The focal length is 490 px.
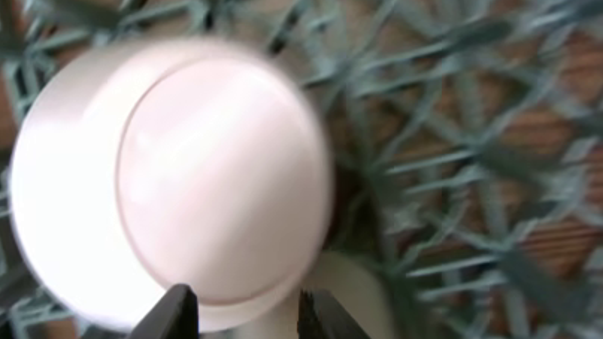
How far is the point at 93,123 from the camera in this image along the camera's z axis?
14.0 cm

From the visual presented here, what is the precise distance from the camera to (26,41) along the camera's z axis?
0.226m

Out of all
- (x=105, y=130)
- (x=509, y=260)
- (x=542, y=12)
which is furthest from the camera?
(x=509, y=260)

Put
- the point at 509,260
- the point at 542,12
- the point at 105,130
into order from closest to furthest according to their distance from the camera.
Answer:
the point at 105,130 < the point at 542,12 < the point at 509,260

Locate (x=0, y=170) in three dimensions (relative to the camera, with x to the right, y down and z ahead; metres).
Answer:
(-0.126, 0.001, 0.190)

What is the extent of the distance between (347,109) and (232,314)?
0.119 m

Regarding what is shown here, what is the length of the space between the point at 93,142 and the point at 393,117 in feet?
0.476

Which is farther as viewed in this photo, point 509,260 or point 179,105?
point 509,260

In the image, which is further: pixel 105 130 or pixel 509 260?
pixel 509 260

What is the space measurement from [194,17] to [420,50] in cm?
10.8

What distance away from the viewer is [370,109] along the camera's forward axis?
0.774ft

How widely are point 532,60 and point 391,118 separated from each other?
2.62 inches

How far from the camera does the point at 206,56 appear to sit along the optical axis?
0.503 feet

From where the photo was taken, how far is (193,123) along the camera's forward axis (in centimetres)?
14.5

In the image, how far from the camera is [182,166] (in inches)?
5.64

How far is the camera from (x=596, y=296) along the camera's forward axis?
0.837 ft

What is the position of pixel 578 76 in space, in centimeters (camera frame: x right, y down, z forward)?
(12.4, -4.2, 23.0)

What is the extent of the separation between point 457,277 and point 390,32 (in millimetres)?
124

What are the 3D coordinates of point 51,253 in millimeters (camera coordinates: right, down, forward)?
(-80, 27, 149)

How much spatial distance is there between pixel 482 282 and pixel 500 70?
4.02 inches

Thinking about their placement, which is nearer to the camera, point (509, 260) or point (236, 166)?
point (236, 166)

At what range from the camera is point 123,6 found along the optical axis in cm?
22.6

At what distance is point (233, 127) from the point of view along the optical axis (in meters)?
0.150
